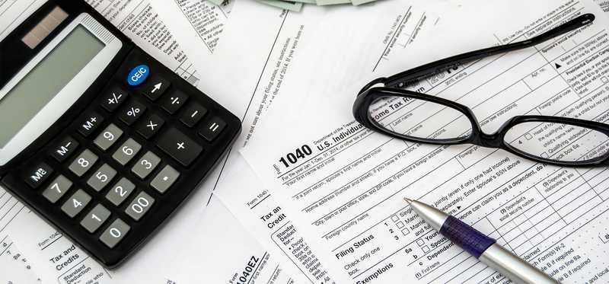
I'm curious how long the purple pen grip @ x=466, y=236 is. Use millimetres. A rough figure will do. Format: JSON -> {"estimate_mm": 23}
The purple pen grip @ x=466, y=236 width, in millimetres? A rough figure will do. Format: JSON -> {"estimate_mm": 11}
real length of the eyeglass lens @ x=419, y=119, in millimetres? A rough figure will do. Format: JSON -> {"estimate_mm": 53}
